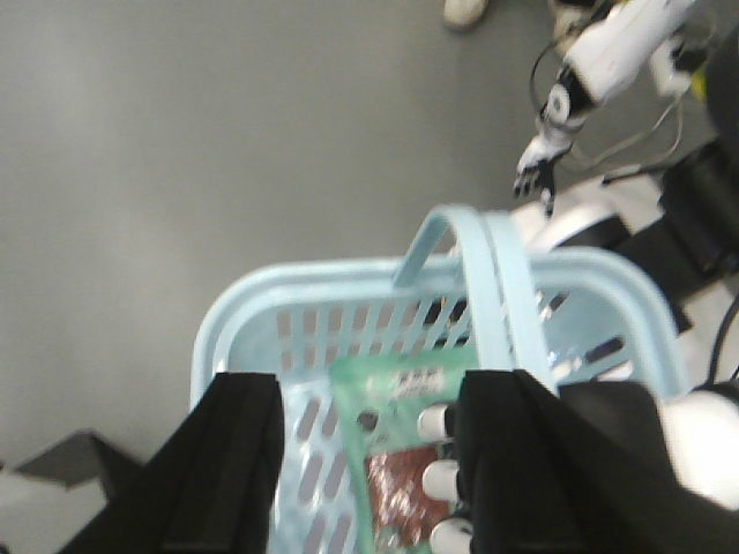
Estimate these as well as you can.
At what distance from the camera does the surface at (372,154) appear? Answer: 1.461 metres
Which is farther out, the surface at (534,401) or the surface at (15,338)? Answer: The surface at (15,338)
Work out how far the surface at (82,141) is from the camera's viewpoint. Answer: 1.367 metres
Find the depth of the surface at (52,111). Answer: 1.392 metres
How far into the scene is the surface at (225,402), counting from the camera? Answer: 0.102 metres
camera to the surface at (465,526) distance pls Answer: 0.340 metres
